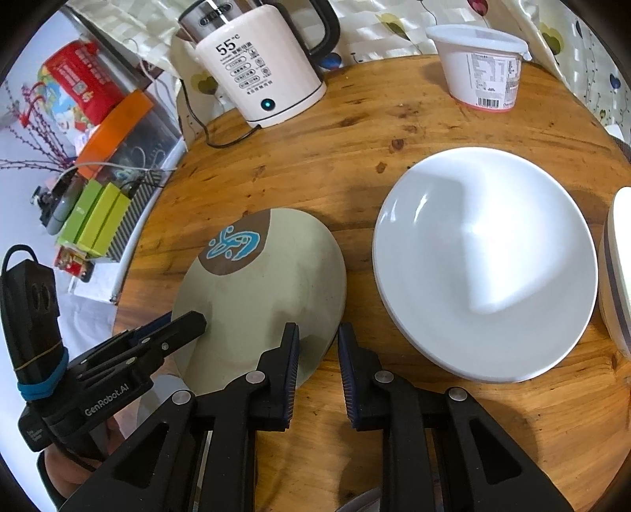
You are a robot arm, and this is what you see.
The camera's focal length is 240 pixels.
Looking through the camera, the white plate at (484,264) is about 11.1 cm away.
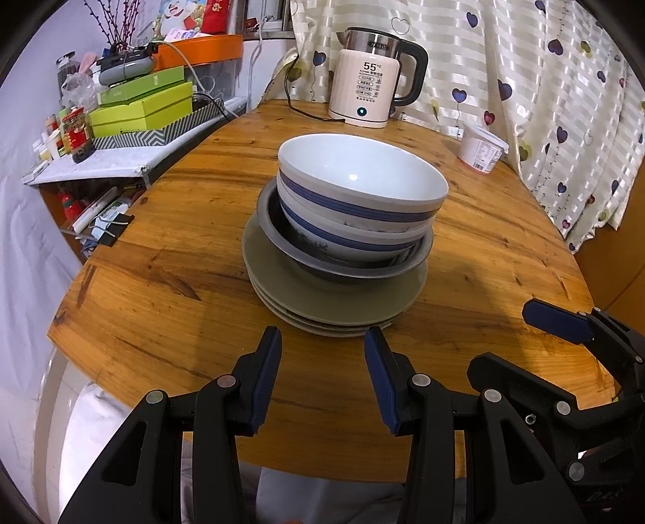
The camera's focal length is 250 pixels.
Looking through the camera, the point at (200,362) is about 15.4 cm away.
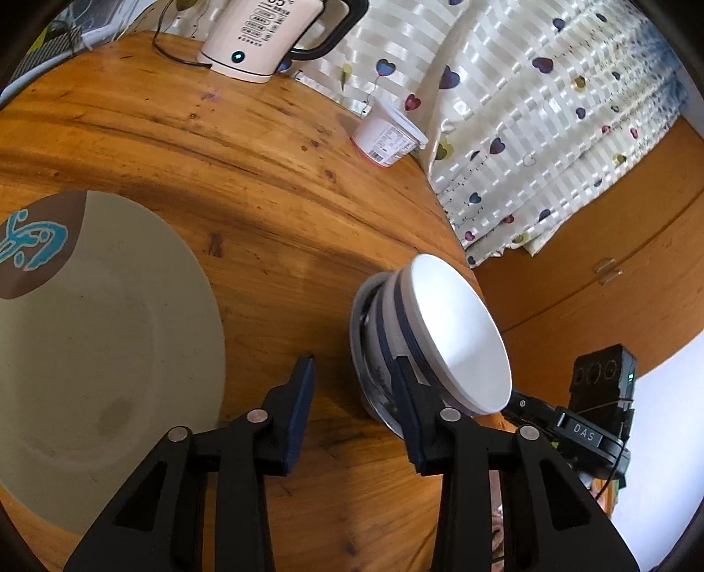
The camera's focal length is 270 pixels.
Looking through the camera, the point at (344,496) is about 13.4 cm away.
